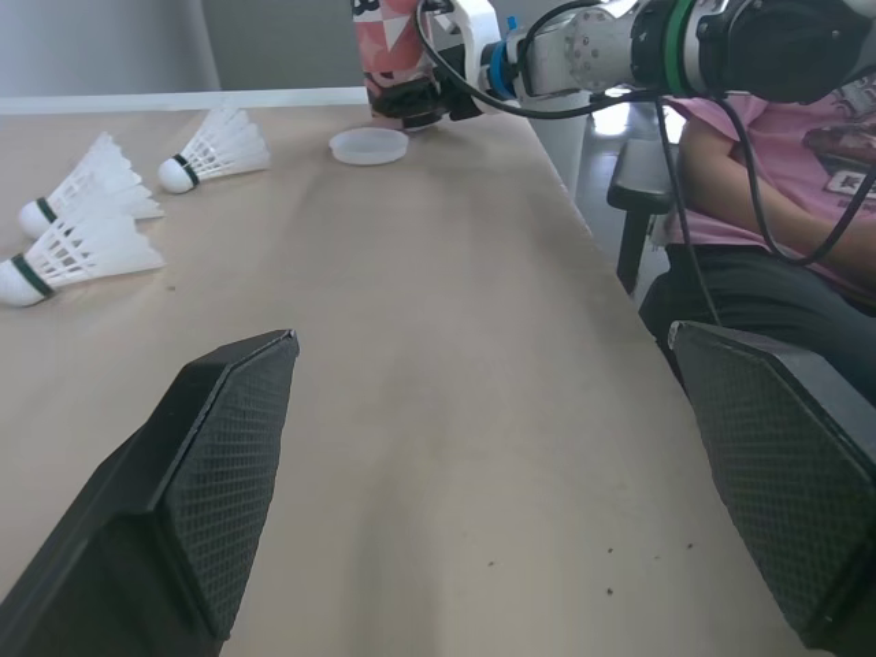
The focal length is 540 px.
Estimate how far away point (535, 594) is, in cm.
15.9
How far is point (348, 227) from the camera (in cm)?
35.6
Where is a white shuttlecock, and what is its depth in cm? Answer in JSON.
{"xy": [229, 147], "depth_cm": 41.2}
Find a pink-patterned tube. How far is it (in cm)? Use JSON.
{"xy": [393, 55], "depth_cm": 46.5}
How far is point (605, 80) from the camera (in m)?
0.374
